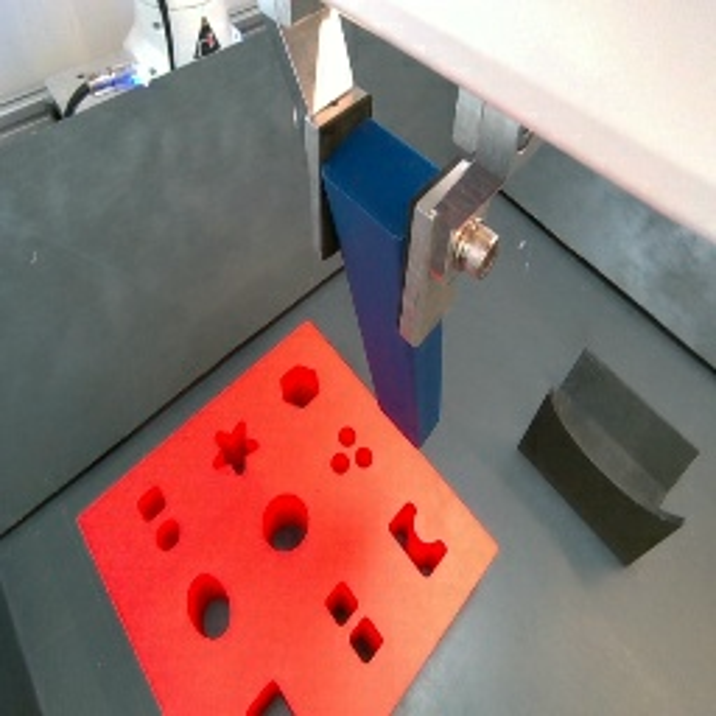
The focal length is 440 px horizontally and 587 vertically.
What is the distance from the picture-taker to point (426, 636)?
303 millimetres

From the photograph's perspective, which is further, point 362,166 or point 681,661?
point 681,661

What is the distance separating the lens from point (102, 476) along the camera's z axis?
395 millimetres

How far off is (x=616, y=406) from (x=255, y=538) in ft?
1.18

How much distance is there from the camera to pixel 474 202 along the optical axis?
4.48 inches

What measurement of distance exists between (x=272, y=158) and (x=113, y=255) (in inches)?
6.90

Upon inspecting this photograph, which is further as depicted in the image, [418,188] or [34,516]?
[34,516]

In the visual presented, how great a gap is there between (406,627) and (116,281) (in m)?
0.33

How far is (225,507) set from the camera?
33.8 centimetres

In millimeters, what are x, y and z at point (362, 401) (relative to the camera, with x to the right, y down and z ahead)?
(11, 27, 387)

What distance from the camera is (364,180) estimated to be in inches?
5.32

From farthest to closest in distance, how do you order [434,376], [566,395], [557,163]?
[557,163] → [566,395] → [434,376]

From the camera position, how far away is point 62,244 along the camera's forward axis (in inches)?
14.66

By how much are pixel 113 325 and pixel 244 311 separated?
0.407ft

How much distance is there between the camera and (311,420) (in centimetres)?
37.6

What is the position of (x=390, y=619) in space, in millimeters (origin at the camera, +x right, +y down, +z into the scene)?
(29, 136, 307)

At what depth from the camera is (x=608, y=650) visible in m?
0.35

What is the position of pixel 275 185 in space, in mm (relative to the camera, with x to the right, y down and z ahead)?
(-79, -141, 469)

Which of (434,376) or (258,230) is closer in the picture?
(434,376)

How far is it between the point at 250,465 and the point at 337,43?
272mm

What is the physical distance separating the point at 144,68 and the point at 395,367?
1.784 feet

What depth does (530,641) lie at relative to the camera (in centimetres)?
35.0

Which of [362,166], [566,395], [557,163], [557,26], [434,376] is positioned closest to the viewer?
[557,26]
